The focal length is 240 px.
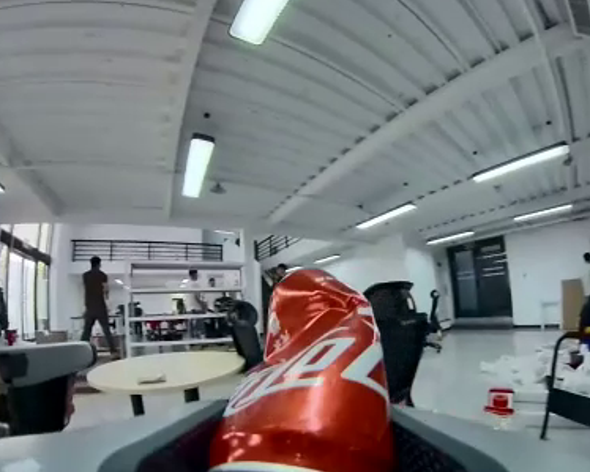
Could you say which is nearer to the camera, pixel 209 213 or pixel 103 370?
pixel 103 370

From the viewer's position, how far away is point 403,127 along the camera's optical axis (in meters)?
2.215

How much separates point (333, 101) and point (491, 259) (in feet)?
17.208

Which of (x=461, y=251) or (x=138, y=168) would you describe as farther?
(x=461, y=251)

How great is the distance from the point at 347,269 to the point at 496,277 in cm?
359.8

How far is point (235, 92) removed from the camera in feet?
6.505

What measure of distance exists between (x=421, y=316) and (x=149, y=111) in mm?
2662

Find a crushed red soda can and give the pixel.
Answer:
(306, 393)

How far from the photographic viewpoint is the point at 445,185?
3.594 meters

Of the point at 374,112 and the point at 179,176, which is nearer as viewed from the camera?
the point at 374,112

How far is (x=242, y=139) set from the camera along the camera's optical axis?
2609 mm

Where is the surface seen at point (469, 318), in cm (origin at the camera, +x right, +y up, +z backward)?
(414.7, -177.8, -460.7)

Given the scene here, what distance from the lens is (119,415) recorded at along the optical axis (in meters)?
1.720

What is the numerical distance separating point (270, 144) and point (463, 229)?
4465 mm

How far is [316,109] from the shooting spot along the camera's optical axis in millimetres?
2244

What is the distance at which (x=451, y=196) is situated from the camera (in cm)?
383.7

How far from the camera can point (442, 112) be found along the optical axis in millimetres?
1912

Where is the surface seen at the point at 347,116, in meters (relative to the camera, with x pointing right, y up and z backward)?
(0.512, 1.216, -2.325)
